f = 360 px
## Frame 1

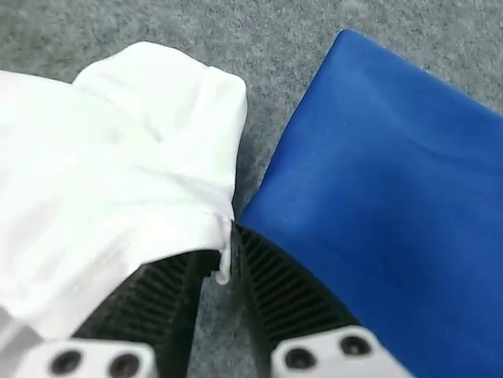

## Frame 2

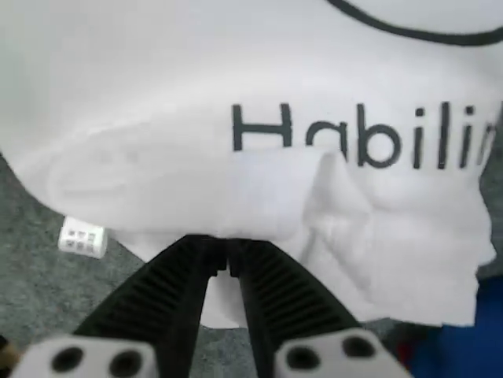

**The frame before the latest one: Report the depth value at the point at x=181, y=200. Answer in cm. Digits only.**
13.0

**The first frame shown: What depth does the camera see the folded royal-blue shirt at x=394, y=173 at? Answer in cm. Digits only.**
15.6

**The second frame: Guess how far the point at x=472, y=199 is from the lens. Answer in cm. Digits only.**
12.7

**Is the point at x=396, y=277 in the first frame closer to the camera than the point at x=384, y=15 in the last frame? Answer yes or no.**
No

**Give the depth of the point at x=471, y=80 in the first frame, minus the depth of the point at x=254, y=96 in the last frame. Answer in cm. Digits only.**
9.9

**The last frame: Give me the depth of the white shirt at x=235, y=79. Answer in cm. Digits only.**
11.8

